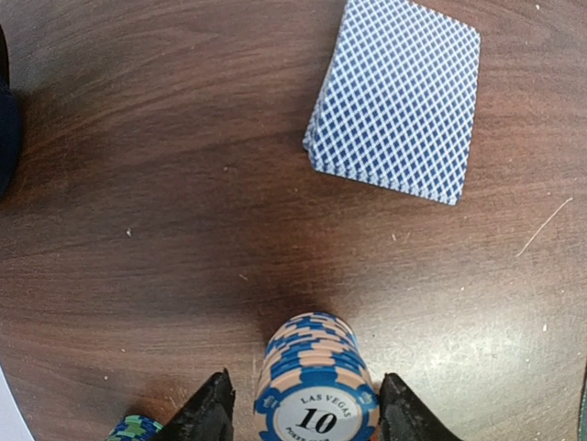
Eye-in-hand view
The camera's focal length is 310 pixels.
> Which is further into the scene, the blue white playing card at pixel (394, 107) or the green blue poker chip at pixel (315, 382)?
The blue white playing card.
